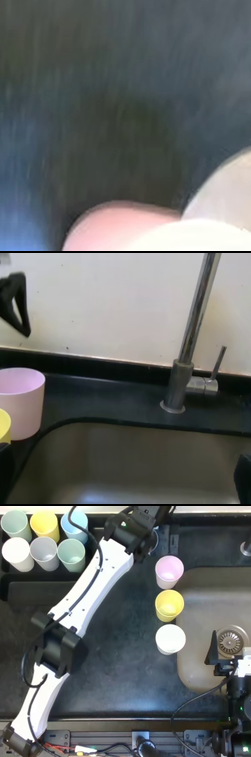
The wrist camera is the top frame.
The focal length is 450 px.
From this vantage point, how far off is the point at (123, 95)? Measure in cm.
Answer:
24 cm
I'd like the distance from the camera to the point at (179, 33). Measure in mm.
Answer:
255 mm
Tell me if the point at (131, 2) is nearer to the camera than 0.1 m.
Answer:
no
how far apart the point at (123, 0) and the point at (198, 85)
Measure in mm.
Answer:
63 mm
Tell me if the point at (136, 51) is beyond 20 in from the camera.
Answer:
no
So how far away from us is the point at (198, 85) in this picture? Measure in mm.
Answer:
258 mm
